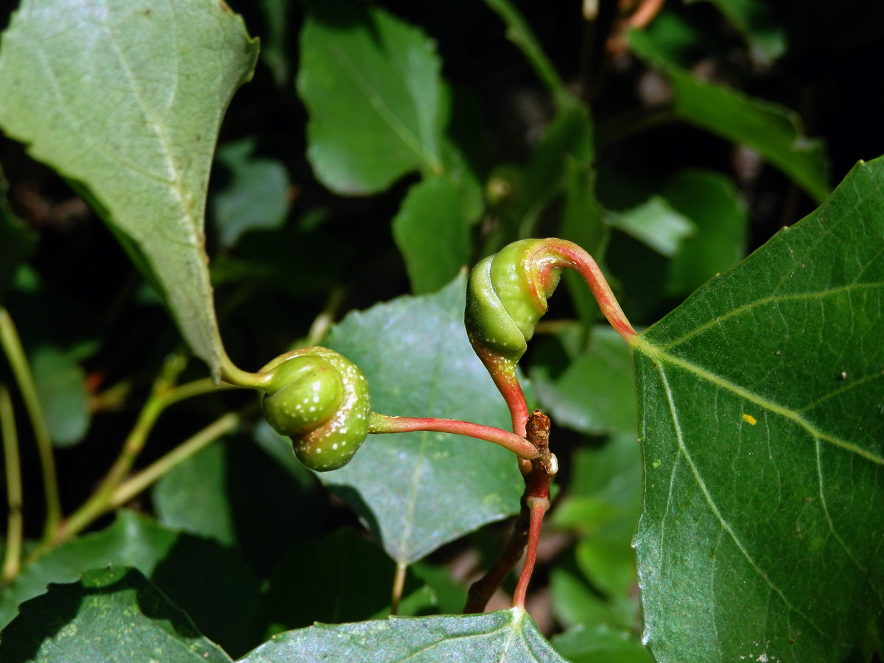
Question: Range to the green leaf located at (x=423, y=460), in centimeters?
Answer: It's about 16 centimeters away.

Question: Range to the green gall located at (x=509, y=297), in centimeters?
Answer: It's about 13 centimeters away.

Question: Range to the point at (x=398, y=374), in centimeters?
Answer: It's about 16 centimeters away.

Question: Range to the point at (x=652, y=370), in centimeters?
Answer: It's about 14 centimeters away.

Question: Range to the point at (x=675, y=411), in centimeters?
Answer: It's about 13 centimeters away.

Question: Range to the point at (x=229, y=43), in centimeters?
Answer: It's about 13 centimeters away.

